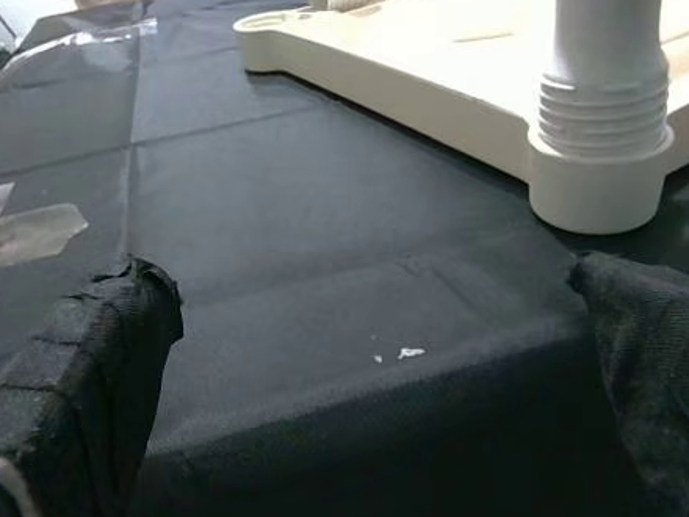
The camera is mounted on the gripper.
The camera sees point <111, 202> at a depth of 13 inches.
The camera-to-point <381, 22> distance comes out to 18 inches.
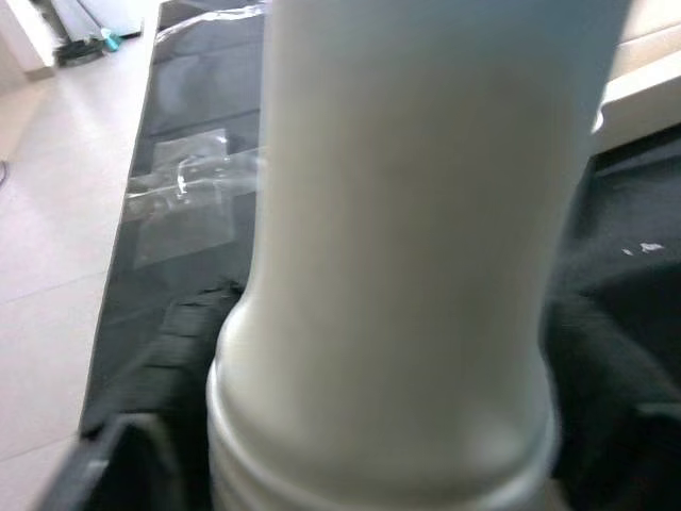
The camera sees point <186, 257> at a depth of 10 inches.
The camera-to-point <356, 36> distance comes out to 2 inches.
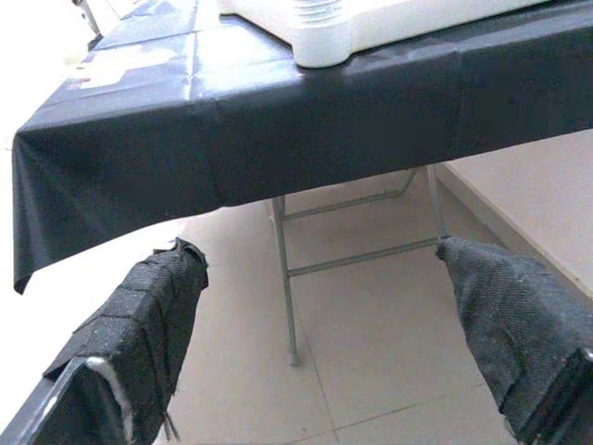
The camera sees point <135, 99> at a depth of 13 inches.
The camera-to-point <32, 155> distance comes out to 12 inches.
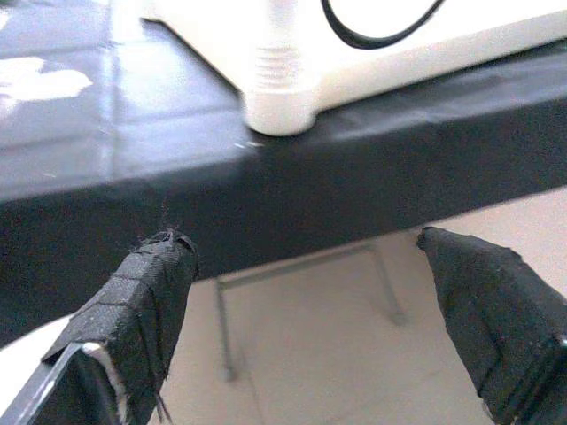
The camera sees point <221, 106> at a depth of 12 inches.
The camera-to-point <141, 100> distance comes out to 12 inches.
